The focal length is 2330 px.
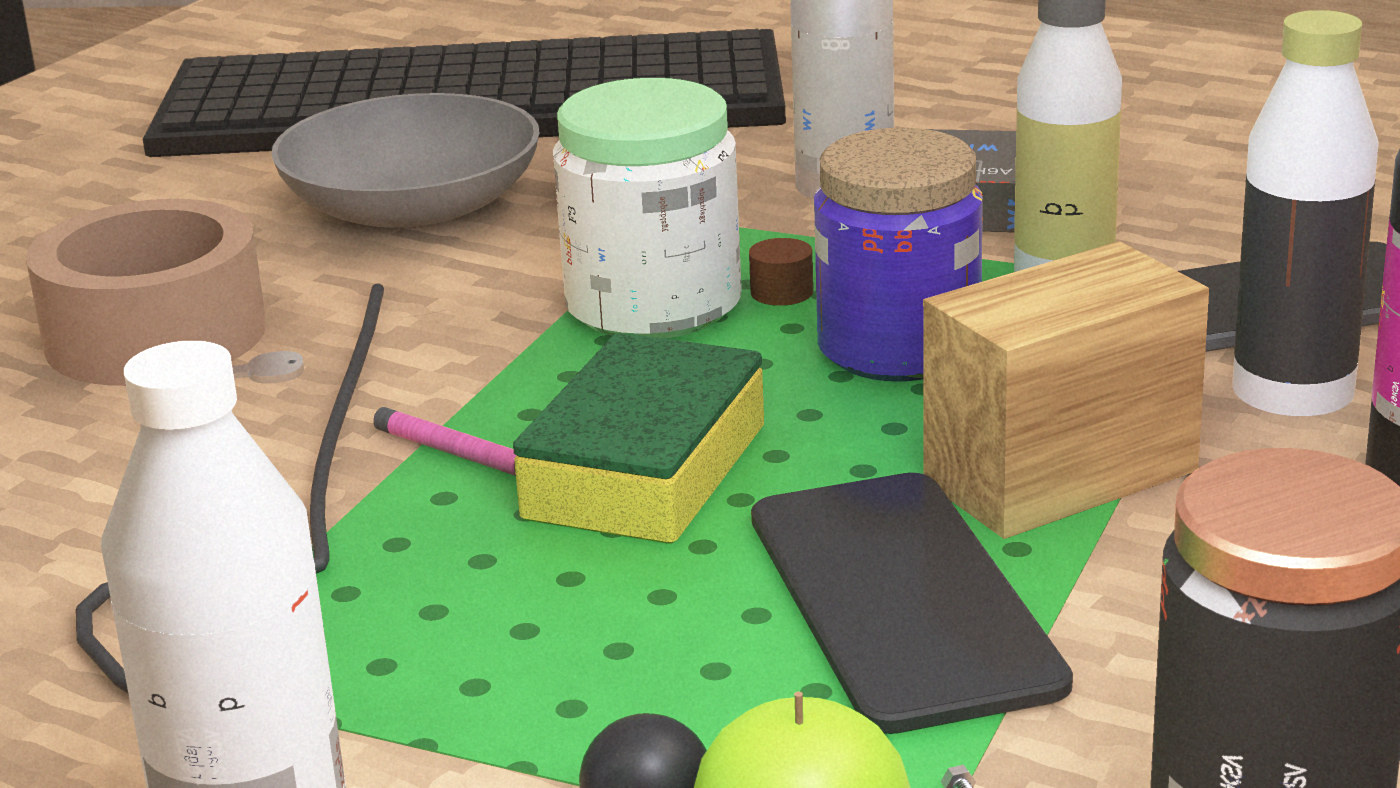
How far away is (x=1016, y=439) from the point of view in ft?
2.890

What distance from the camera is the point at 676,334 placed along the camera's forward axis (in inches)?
42.01

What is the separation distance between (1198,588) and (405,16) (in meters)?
0.971

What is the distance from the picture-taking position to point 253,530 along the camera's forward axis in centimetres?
66.8

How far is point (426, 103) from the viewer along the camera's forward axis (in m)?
1.271

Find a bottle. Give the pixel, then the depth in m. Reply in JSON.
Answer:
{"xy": [215, 591], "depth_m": 0.665}

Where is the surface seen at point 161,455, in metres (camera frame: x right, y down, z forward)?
(-0.153, 0.017, 0.662)

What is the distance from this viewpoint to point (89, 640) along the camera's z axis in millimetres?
853

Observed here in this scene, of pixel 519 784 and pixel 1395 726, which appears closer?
pixel 1395 726

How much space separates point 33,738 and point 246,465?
7.89 inches

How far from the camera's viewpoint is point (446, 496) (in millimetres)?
948

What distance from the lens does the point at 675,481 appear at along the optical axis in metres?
0.895

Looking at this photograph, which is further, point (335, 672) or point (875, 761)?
point (335, 672)

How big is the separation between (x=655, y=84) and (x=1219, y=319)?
0.277 m

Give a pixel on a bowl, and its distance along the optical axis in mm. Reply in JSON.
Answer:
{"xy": [407, 157], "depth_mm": 1264}

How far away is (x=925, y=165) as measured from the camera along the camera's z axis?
991 mm

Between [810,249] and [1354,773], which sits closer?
[1354,773]

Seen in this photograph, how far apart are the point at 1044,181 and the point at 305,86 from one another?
0.487 meters

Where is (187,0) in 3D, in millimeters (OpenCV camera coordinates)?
(-781, -599, 3557)
